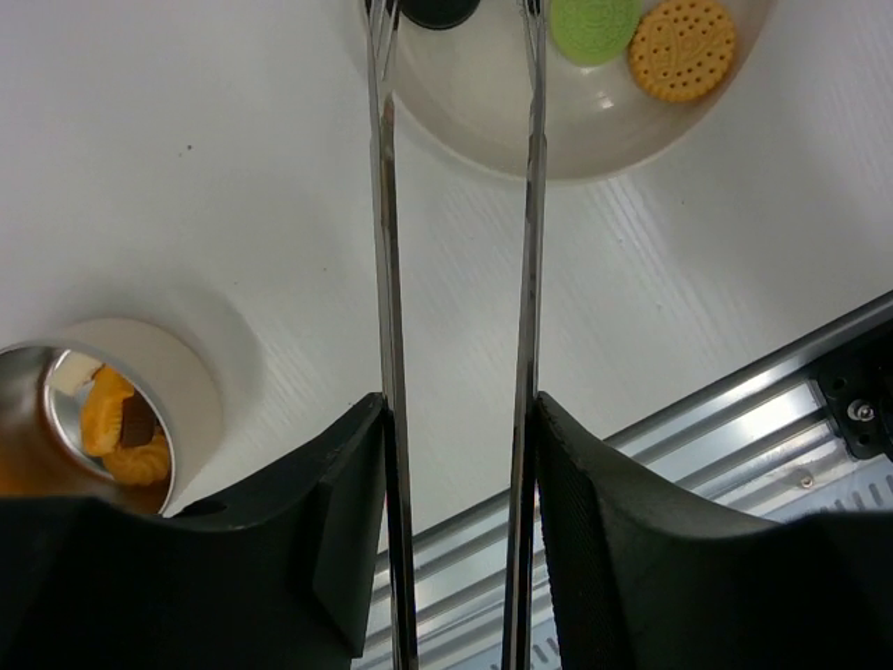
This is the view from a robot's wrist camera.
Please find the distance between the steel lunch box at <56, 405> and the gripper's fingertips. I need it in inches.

11.8 inches

